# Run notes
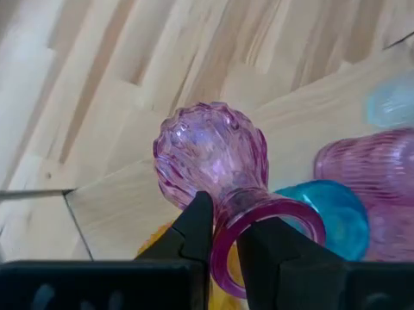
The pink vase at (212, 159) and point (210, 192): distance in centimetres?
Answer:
Approx. 1.4 cm
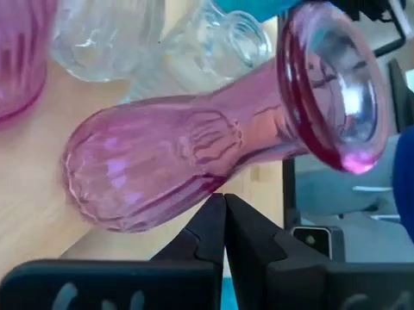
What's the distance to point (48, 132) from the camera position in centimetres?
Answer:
Approx. 15.2 cm
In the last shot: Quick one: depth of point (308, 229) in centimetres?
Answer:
Approx. 28.7 cm
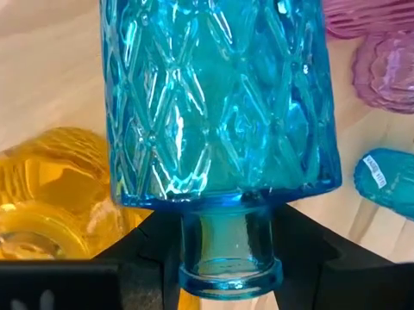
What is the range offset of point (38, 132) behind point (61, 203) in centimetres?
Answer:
Approx. 7.1 cm
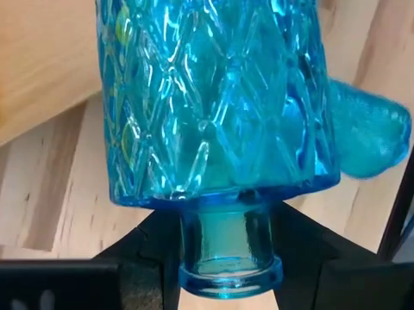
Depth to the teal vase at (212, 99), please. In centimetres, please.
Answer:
Approx. 6.5 cm
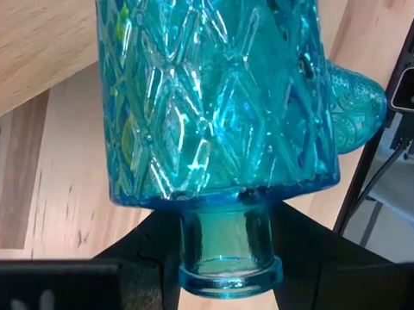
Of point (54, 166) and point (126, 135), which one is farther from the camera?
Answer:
Point (54, 166)
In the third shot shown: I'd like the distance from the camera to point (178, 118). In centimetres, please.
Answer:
Approx. 7.0 cm
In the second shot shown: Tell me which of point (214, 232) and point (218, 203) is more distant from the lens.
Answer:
Point (218, 203)
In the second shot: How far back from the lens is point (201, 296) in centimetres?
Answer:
Approx. 3.5 cm
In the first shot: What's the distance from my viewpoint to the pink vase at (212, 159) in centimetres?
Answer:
Approx. 11.7 cm
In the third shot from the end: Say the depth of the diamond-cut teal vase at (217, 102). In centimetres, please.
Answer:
Approx. 6.9 cm
